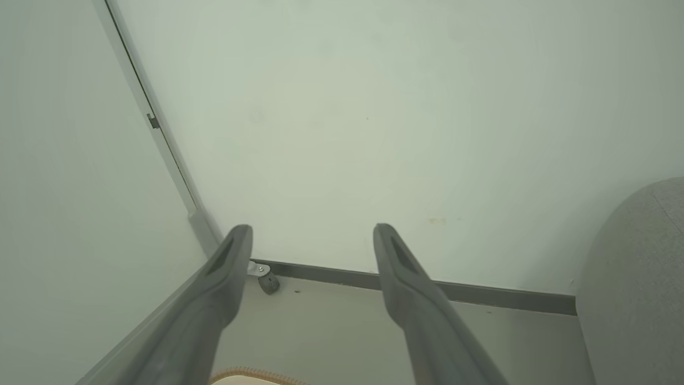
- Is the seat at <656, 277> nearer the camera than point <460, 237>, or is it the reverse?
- The seat at <656, 277>
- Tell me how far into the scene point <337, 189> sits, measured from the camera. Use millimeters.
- Around 655 millimeters
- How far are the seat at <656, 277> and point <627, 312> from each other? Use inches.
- Around 2.3 inches
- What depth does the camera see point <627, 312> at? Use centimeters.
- Around 32.4 centimeters
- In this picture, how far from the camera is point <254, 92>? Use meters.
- Around 0.622 meters
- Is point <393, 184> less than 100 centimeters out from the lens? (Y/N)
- Y
